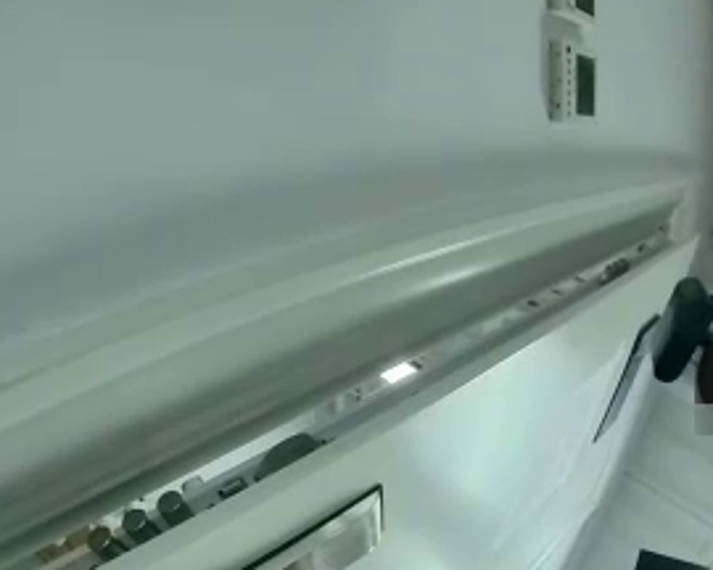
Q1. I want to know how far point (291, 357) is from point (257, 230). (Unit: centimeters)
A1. Approx. 8.1 cm

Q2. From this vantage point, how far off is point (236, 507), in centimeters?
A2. Approx. 20.8 cm

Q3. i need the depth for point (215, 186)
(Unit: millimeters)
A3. Approx. 215 mm

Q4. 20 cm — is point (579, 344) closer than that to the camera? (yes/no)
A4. No

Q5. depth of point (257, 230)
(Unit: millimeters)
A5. Approx. 232 mm

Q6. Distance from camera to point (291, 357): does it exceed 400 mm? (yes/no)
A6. No

